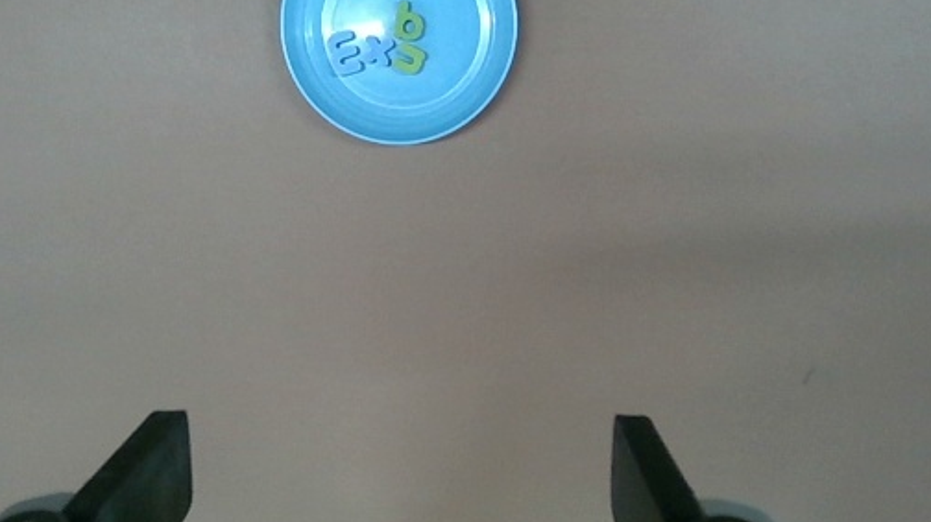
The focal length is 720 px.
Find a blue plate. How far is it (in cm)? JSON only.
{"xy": [399, 10], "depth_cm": 61.5}
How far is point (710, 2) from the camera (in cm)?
61.4
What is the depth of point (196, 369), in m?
0.68
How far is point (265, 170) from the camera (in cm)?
64.5
